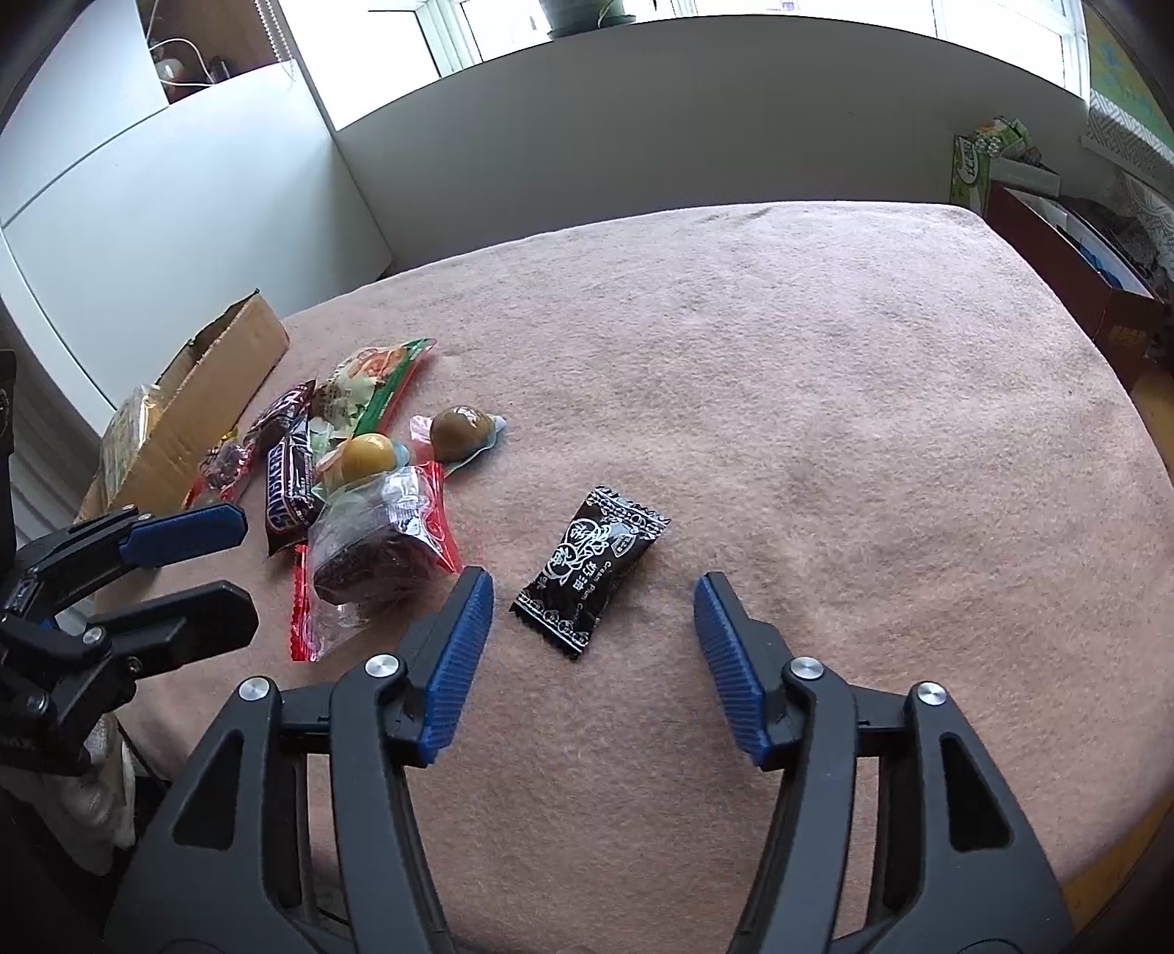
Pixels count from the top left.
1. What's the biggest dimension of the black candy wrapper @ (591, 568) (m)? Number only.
0.05
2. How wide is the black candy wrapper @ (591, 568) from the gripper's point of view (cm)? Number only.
2
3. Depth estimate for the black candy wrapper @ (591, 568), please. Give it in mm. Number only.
129
